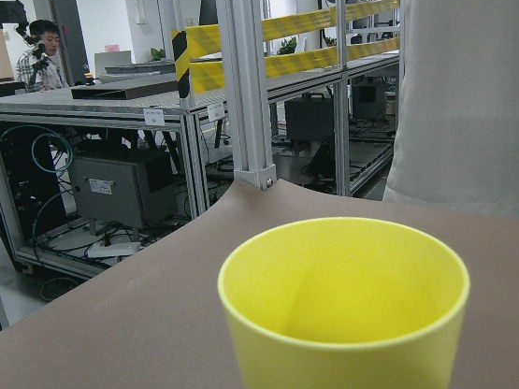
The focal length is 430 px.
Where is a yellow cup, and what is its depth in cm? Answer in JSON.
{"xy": [343, 308], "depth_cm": 18.6}
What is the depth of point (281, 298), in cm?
17.7
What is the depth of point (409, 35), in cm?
89.4
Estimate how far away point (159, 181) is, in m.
1.962
